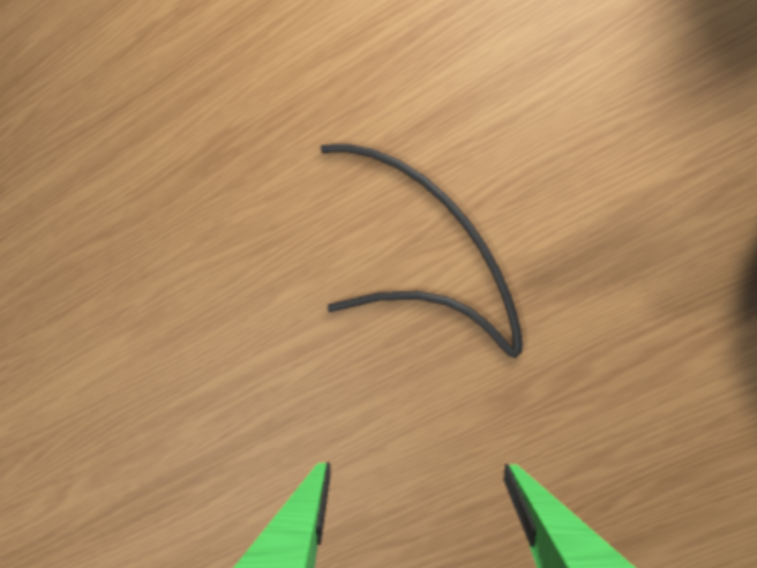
Query: how far to strafe and how far to raise or lower to aim at pixel [87, 83]
A rough figure will do. Write numbers in words.
Result: left two hundred thirty-three millimetres, up one hundred sixty-six millimetres
Query: Work out how far the gripper fingertips are from pixel [89, 186]. A rough figure will do. Write numbers in words.
Result: three hundred thirteen millimetres
Query: How much up-down offset separates pixel [168, 92] from the TCP's approach line in the tool frame? A rough figure will do. Write numbers in words.
Result: up one hundred fifty-seven millimetres
Query: find the forward offset of pixel [87, 83] from the fingertips along the tool axis
A rough figure will do. Write numbers in words.
Result: two hundred fourteen millimetres
Query: What forward distance along the approach axis separates the fingertips from pixel [168, 92]? A rough figure will do. Write numbers in words.
Result: one hundred ninety-six millimetres
Query: In this picture, pixel [168, 92] is left of the gripper or right?
Result: left
